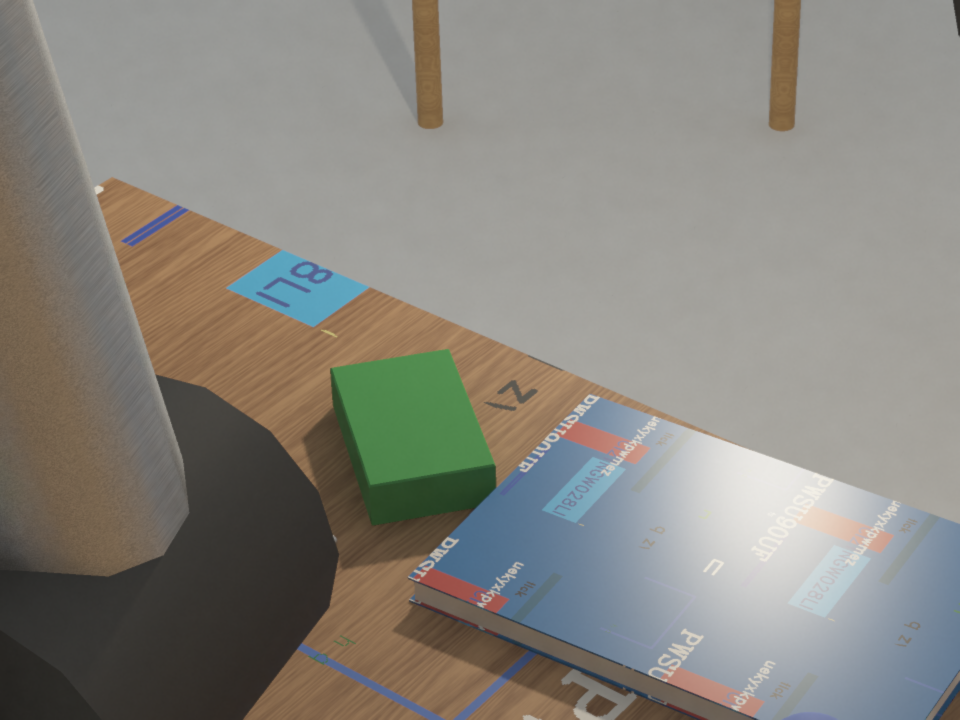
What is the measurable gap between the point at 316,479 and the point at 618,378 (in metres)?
1.266

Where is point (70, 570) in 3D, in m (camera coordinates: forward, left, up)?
(0.715, 0.116, -0.059)

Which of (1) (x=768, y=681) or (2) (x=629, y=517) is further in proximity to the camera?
(2) (x=629, y=517)

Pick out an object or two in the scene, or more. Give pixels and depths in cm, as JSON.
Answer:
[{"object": "box", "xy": [412, 436], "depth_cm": 110.0}]

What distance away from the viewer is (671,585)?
3.377 ft

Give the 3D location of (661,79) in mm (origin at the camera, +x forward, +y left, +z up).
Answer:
(2816, -202, 312)

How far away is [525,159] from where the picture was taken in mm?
2685

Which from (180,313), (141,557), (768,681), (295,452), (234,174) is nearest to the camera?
(141,557)

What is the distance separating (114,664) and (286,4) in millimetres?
2337

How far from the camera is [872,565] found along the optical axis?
1036mm

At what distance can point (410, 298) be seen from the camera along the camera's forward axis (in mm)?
2480

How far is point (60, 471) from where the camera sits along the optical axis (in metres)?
0.700

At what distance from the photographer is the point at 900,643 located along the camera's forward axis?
0.998 m

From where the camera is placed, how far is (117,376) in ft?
2.323

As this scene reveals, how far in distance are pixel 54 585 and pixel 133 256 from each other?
566 mm

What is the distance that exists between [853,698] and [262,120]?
1.875 m

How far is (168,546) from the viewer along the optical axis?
0.735 meters

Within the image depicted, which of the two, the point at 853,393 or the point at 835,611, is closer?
the point at 835,611
